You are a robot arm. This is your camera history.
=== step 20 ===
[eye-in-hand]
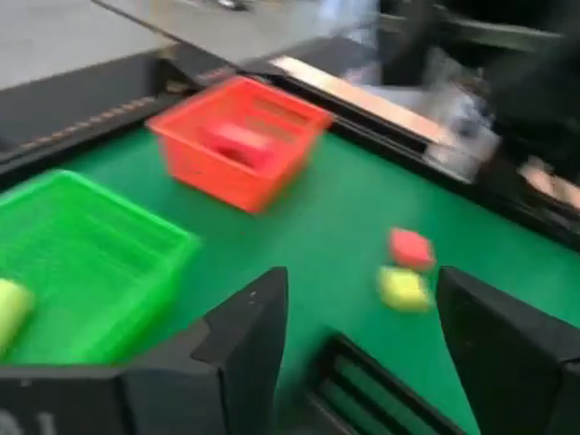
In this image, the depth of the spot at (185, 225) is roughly 33.9cm.
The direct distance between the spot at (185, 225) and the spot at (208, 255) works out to 3.8cm.
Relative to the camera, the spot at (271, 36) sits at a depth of 308.4cm.
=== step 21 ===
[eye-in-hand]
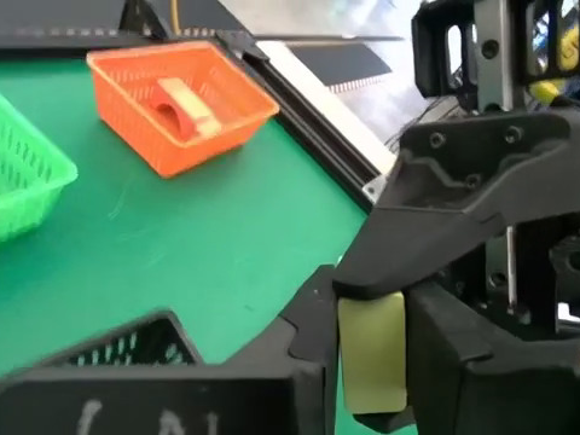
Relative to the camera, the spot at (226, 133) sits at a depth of 36.8cm.
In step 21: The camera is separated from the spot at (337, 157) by 49.1cm.
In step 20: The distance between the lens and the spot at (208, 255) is 31.9cm.
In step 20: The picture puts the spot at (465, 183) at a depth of 43.4cm.
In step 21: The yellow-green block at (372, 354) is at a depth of 8.9cm.
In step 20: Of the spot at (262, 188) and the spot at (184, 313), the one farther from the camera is the spot at (262, 188).
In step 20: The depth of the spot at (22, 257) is 26.7cm.
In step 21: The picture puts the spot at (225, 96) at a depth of 43.2cm.
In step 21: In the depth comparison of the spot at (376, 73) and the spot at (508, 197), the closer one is the spot at (508, 197).
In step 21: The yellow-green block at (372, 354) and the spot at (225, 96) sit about 39.0cm from each other.
